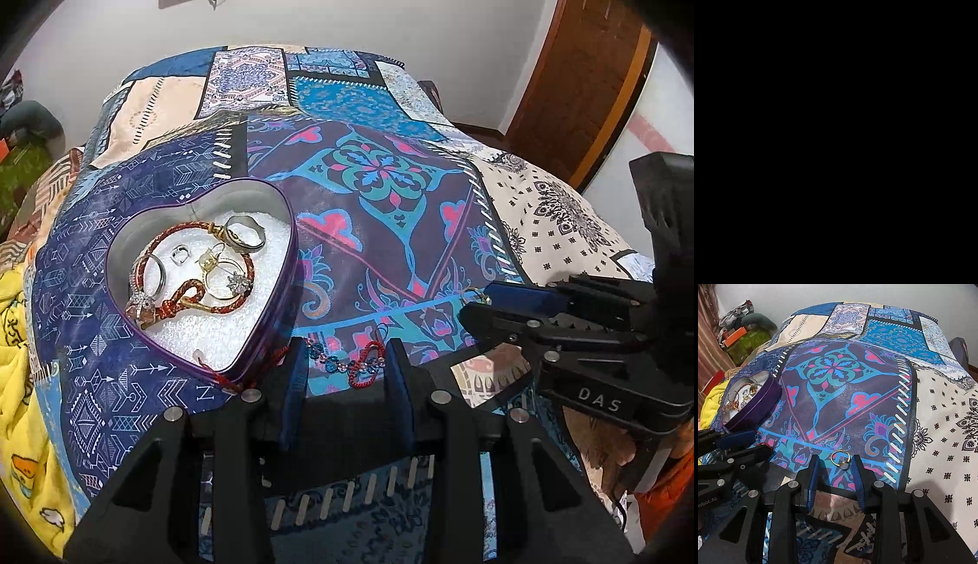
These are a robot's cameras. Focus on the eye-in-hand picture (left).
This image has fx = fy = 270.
[request] Which one is more distant from the lens: the star-shaped stone located at 239,284 or the purple heart-shaped tin located at 245,349?
[reply] the star-shaped stone
[request] What depth would a depth sensor at the camera report for the spot at pixel 405,108?
[reply] about 474 mm
[request] I need to know which is nearer the camera, the patchwork bedspread located at 381,182 or the spot at pixel 464,357.
[reply] the spot at pixel 464,357
[request] For my depth test, please say which of the spot at pixel 391,74 and the spot at pixel 502,380 is the farther object.
[reply] the spot at pixel 391,74
[request] I want to know how far the spot at pixel 418,320 is from the camera.
[reply] about 146 mm
[request] what depth is the spot at pixel 483,78 at
[reply] about 1253 mm
